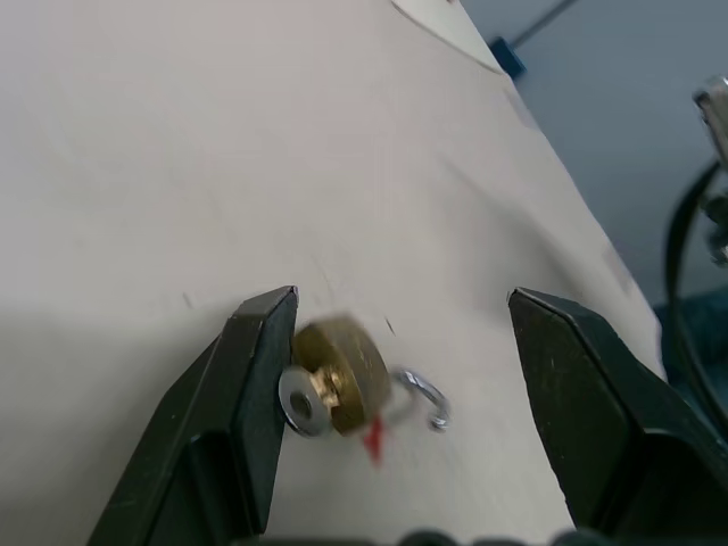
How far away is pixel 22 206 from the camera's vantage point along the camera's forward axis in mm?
80

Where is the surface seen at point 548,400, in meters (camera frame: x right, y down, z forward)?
(0.034, 0.023, 0.083)

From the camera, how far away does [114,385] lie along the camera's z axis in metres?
0.075

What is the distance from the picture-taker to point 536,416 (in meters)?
0.089

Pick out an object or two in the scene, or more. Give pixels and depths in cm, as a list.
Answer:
- small silvery key [302, 406]: 8.5 cm
- beige table [172, 148]: 11.0 cm
- brass padlock [342, 373]: 9.6 cm

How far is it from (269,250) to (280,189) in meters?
0.024

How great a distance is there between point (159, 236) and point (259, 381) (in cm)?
4.3

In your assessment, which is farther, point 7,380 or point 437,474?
point 437,474

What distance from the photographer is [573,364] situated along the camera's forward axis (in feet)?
0.244

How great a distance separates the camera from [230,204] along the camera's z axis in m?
0.114

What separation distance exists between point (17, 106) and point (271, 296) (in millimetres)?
62

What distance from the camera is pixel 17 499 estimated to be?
6.1 cm

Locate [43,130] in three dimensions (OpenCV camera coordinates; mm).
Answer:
(-65, -29, 89)

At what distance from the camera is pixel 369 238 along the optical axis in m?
0.153

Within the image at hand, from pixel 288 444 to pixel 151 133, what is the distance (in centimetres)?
7.9

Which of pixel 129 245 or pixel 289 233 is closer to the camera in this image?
pixel 129 245

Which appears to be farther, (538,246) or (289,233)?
(538,246)

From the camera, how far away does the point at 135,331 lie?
0.082m
